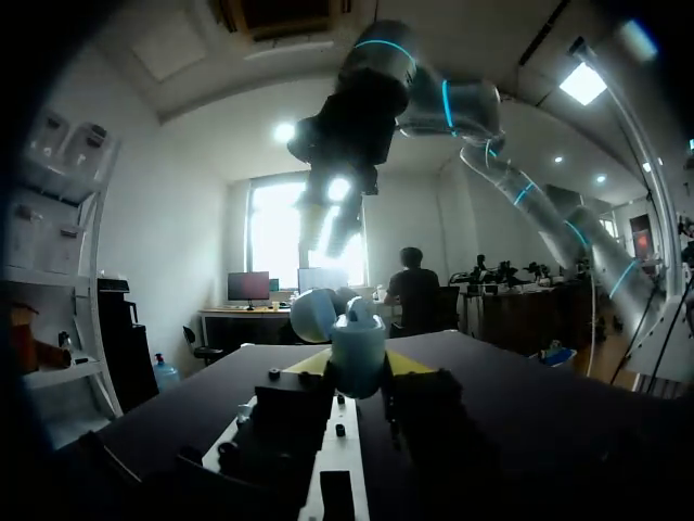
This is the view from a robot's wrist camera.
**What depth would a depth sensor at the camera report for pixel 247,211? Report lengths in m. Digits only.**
2.78

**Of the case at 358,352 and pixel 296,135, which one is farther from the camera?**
pixel 296,135

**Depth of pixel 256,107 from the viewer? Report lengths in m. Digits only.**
1.53

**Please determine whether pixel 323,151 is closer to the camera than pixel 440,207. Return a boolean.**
true

